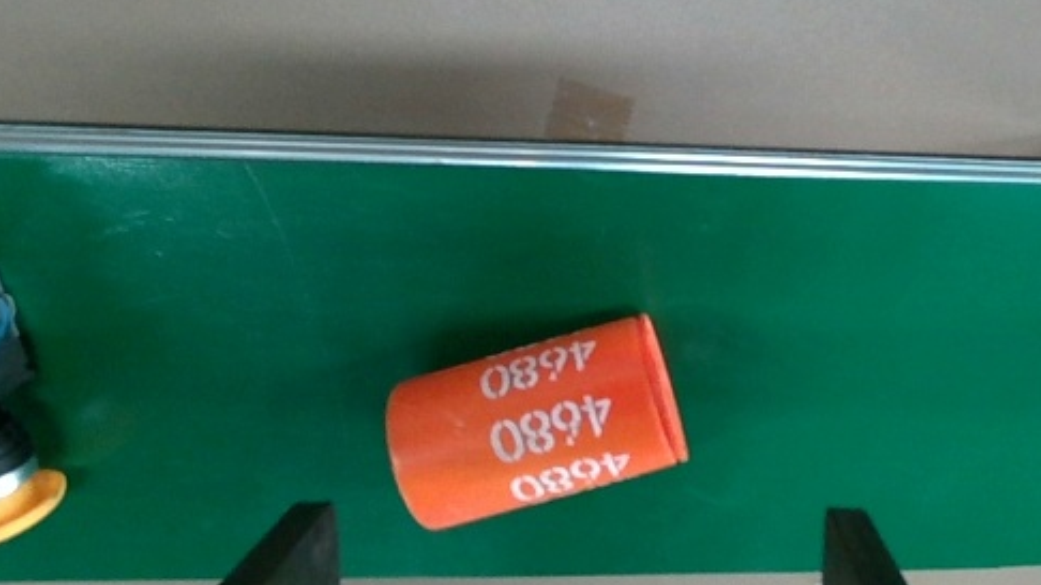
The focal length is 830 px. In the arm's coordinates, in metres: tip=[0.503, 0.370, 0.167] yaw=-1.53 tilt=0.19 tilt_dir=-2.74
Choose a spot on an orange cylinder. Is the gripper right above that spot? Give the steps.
Orange cylinder: pixel (536, 421)
Spot straight below the gripper: (584, 363)
Offset right in the image ≈ -0.015 m
Offset up in the image ≈ -0.014 m
Image right, in the arm's axes = (cos(yaw), sin(yaw)) = (cos(-1.53), sin(-1.53)) = (0.041, -0.999)
Image up, in the arm's axes = (-sin(yaw), cos(yaw)) = (0.999, 0.041)
Move = offset right × image right + offset up × image up = -0.015 × (0.041, -0.999) + (-0.014) × (0.999, 0.041) = (-0.015, 0.014) m
New position = tip + move = (0.503, 0.370) + (-0.015, 0.014) = (0.488, 0.384) m
Length of the move = √((-0.015)² + 0.014²) = 0.021 m
Lined up (within 0.02 m)? 0.021 ≥ 0.02, so no
